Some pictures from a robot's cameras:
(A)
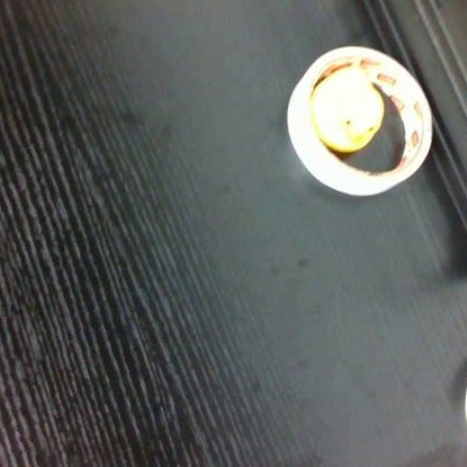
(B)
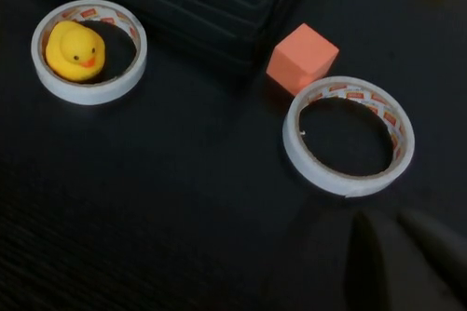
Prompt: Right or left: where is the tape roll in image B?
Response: right

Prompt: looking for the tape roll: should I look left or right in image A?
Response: right

